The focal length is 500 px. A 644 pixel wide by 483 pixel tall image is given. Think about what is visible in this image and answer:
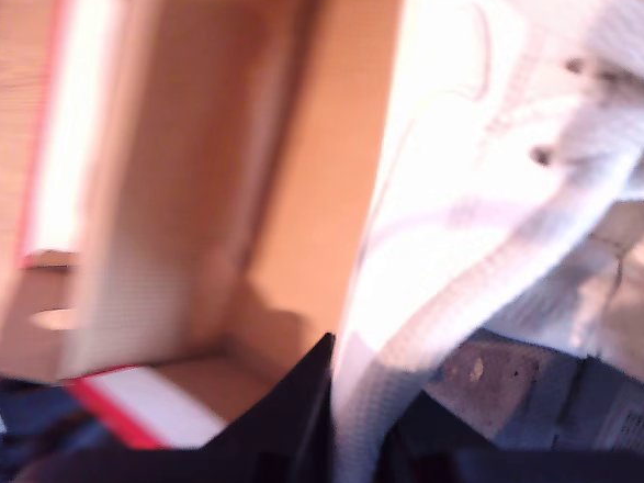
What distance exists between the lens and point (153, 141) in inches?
11.11

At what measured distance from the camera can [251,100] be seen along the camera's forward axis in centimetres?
32.3

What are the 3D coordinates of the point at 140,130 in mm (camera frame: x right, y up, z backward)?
(-98, 60, -275)

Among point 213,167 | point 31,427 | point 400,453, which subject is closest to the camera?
point 400,453

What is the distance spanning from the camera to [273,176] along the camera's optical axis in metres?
0.345

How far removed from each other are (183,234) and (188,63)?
0.335ft

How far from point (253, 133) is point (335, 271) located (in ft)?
0.351

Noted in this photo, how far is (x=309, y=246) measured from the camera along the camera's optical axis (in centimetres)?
32.7

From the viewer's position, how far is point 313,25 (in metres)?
0.332

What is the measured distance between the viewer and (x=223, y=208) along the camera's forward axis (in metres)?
0.333

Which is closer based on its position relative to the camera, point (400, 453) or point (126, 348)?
point (400, 453)

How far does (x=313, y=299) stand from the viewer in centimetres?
32.4

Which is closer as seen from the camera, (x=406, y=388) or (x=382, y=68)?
(x=406, y=388)

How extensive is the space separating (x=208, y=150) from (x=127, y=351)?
133 millimetres

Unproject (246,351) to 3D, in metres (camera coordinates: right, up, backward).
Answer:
(-0.053, -0.077, -0.352)

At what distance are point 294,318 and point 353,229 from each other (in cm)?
7.3

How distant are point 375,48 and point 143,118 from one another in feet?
0.471

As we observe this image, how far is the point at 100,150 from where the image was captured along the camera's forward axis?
0.270 metres

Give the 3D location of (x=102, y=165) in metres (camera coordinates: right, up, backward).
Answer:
(-0.116, 0.041, -0.270)

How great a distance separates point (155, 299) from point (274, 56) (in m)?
0.173

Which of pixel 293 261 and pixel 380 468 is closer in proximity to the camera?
pixel 380 468

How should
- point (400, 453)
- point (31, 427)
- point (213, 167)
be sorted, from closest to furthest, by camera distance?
point (400, 453) < point (31, 427) < point (213, 167)

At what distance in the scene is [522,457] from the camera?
5.6 centimetres
